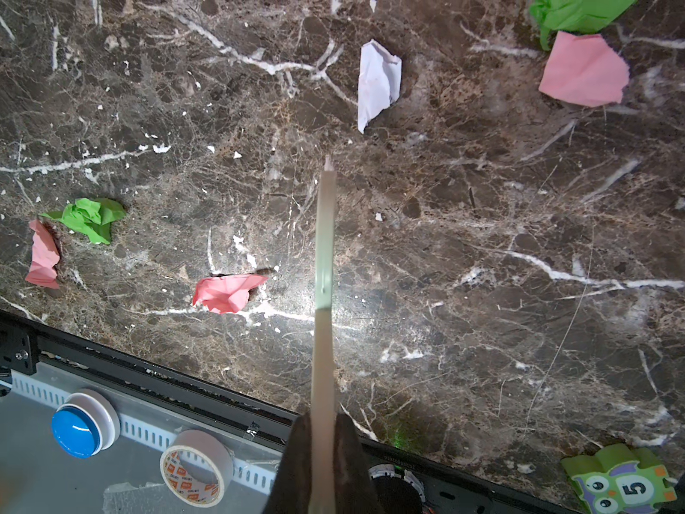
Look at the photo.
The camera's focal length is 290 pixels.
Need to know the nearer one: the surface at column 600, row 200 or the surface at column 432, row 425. The surface at column 600, row 200
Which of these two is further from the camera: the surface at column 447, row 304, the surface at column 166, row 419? The surface at column 166, row 419
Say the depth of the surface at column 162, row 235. 31.0 centimetres
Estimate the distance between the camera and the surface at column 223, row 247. 30.3 centimetres
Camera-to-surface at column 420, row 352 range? 29.4 centimetres
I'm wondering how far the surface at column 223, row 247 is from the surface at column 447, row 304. 23.3 centimetres
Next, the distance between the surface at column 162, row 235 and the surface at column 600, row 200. 41.0 centimetres
